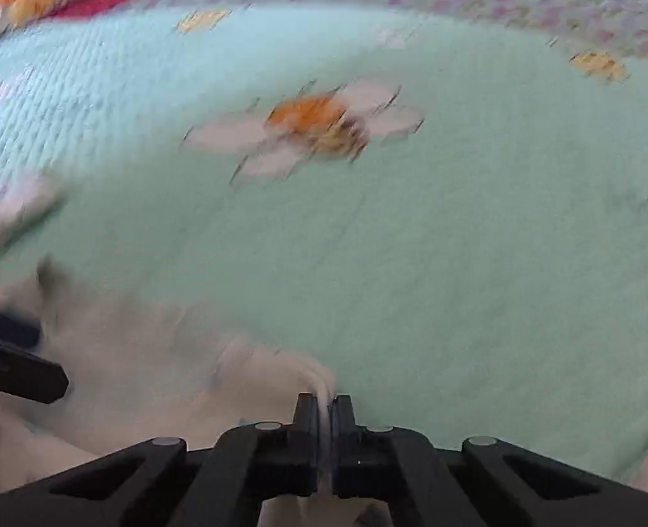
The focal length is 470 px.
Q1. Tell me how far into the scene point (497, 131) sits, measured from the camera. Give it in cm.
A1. 33.6

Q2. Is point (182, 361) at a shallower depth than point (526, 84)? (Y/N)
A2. Y

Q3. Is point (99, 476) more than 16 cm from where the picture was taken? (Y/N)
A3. N

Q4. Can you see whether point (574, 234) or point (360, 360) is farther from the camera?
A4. point (574, 234)

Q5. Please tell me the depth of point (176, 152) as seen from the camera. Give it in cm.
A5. 34.0

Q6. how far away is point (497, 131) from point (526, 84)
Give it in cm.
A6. 12.4

